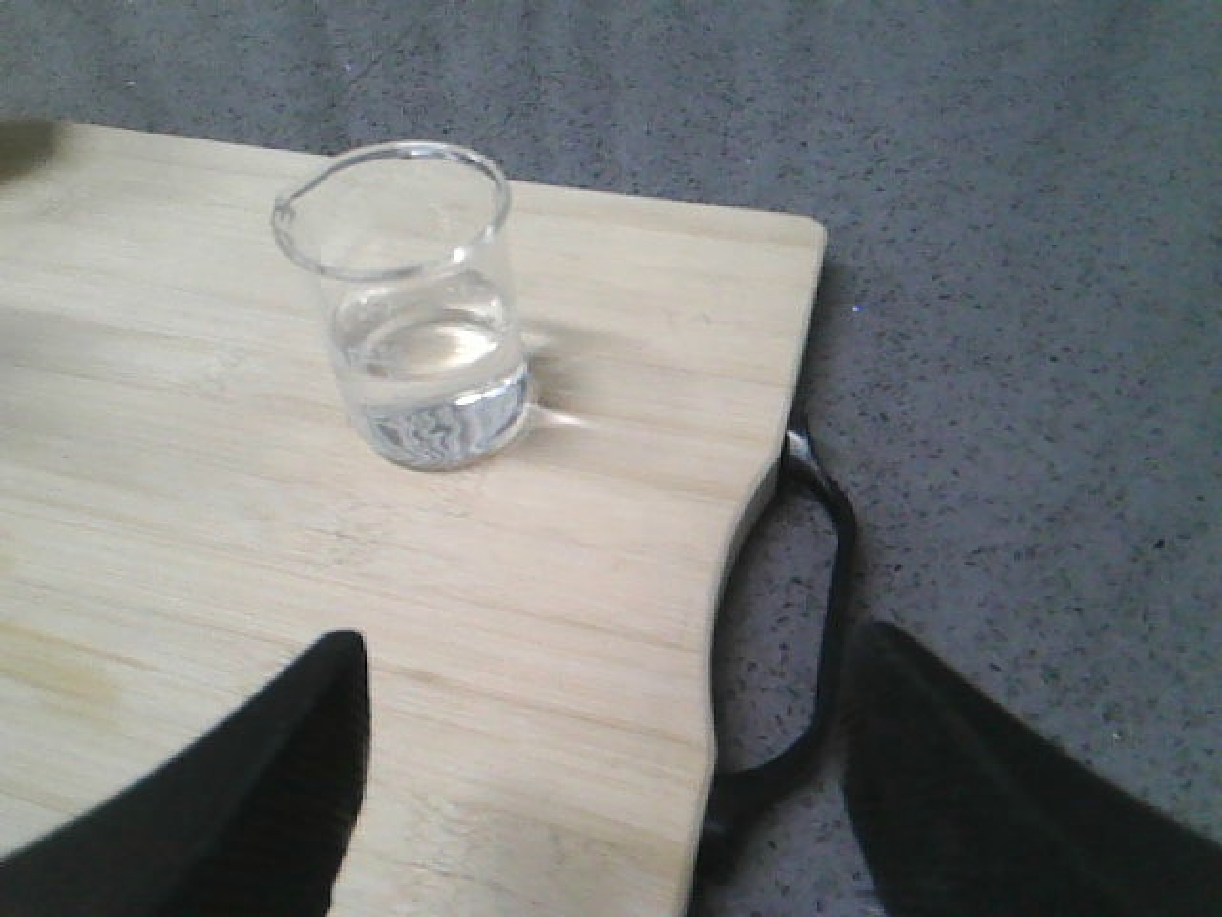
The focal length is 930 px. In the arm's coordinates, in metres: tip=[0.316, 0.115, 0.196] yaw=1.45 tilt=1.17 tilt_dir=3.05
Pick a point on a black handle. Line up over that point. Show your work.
Black handle: at (837, 621)
Spot straight below the gripper: (647, 876)
Error right in the picture ≈ 0.042 m
Error up in the picture ≈ 0.052 m
Picture right, in the arm's axes = (cos(yaw), sin(yaw)) = (cos(1.45), sin(1.45)) = (0.121, 0.993)
Picture up, in the arm's axes = (-sin(yaw), cos(yaw)) = (-0.993, 0.121)
Move = error right · picture right + error up · picture up = 0.042 · (0.121, 0.993) + 0.052 · (-0.993, 0.121) = (-0.047, 0.048) m
New position = tip + move = (0.316, 0.115) + (-0.047, 0.048) = (0.269, 0.163) m
Length of the move = √((-0.047)² + 0.048²) = 0.067 m
Lined up already (within 0.02 m)? 0.067 ≥ 0.02, so no
